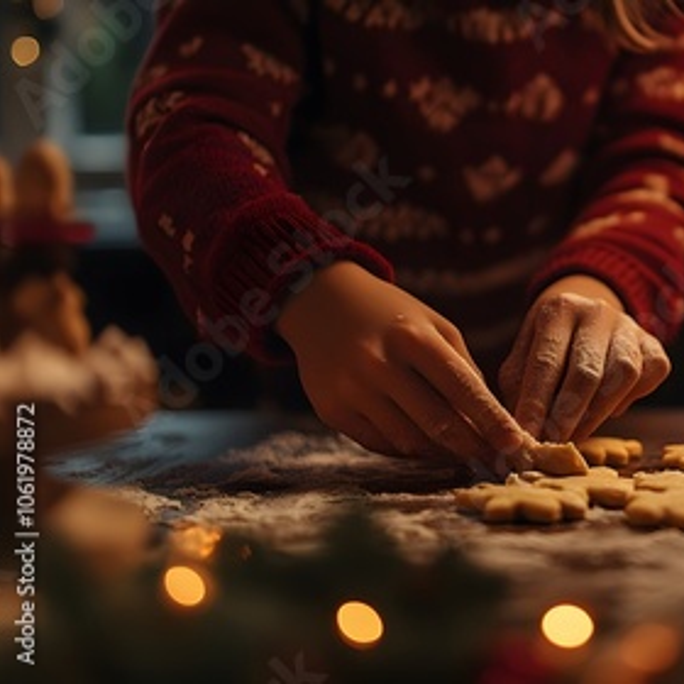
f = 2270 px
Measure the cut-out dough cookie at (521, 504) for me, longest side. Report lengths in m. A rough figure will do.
close to 0.06 m
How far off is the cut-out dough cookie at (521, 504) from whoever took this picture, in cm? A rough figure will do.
Roughly 112 cm.
